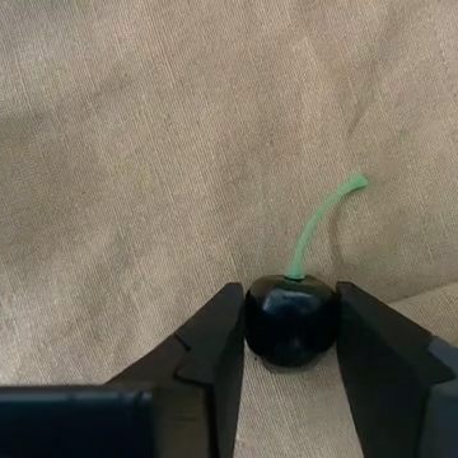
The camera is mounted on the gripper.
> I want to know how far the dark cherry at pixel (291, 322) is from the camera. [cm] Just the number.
9.7
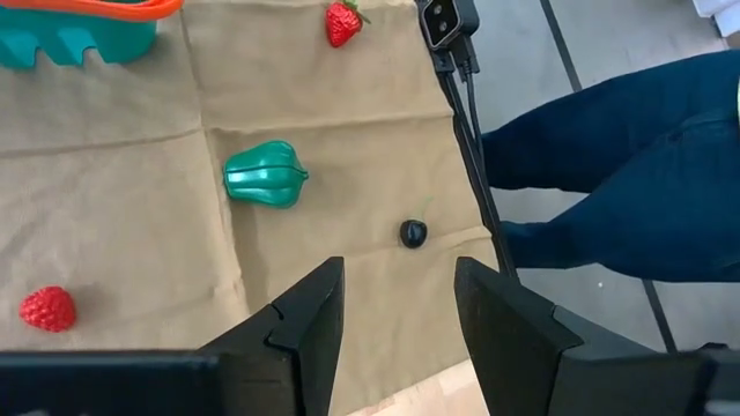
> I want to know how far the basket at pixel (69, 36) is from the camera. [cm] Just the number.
22.1
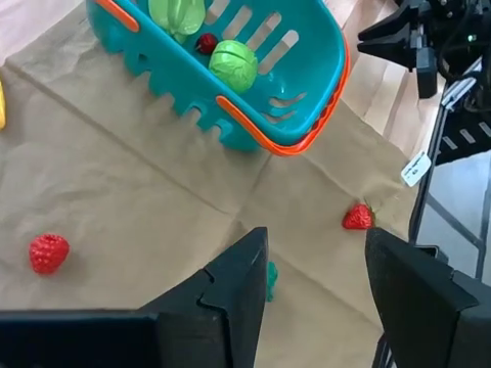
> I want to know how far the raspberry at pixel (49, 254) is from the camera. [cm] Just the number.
22.8
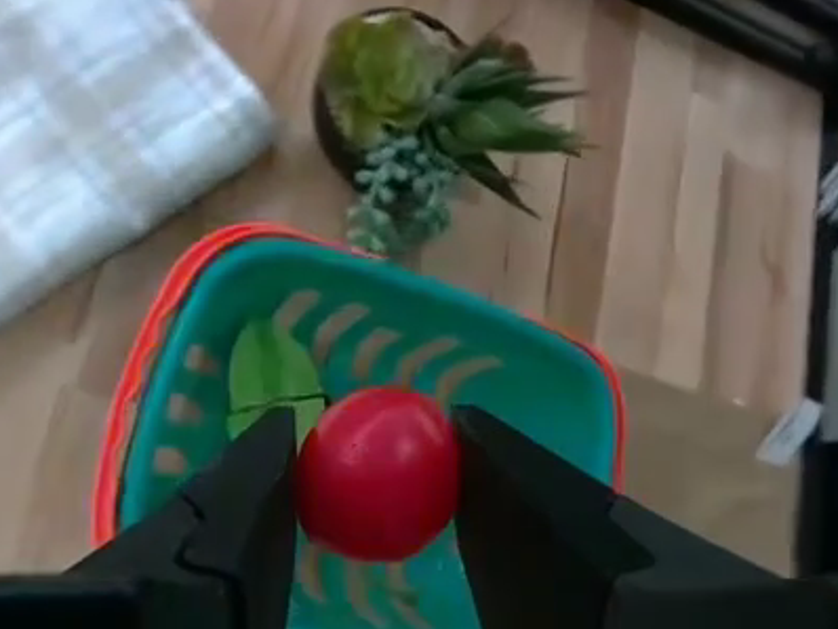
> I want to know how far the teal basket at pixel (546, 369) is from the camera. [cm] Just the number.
35.0
